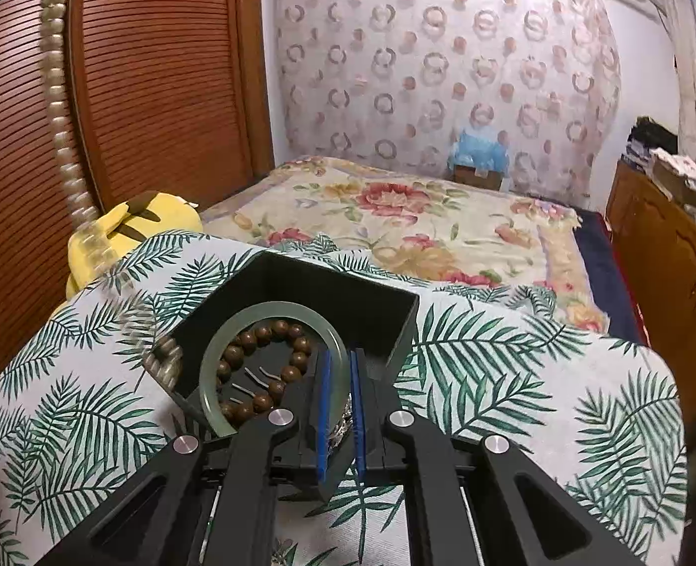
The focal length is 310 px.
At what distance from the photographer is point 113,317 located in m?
0.258

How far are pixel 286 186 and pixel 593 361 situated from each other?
1134 mm

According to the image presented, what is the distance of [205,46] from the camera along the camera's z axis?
795 millimetres

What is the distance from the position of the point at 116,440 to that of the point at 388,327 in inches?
8.80

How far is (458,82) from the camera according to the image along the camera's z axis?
58.81 inches

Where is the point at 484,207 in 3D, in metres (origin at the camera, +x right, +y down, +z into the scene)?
(0.518, -0.284, 1.057)

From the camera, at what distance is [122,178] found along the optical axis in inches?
27.63

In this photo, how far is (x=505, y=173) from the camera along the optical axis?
1621mm

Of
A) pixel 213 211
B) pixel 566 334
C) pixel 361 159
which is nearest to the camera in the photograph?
pixel 566 334

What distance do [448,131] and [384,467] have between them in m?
2.038

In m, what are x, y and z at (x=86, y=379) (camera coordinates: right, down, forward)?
(-0.240, 0.089, 0.194)

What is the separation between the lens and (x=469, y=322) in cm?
24.0

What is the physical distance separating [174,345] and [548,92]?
208.4 centimetres

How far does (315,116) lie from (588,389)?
221.6 centimetres

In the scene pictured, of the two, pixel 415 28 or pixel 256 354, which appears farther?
pixel 415 28

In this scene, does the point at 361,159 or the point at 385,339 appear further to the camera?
the point at 361,159

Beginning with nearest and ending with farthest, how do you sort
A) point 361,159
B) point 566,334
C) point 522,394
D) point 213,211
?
point 522,394
point 566,334
point 213,211
point 361,159

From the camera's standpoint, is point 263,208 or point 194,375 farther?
point 263,208

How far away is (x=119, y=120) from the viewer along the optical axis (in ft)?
2.025

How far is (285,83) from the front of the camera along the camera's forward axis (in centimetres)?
184.4

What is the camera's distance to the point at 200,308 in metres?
0.187

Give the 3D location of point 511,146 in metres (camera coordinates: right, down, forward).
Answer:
(1.034, -0.855, 1.588)

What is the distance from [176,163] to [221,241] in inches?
31.27
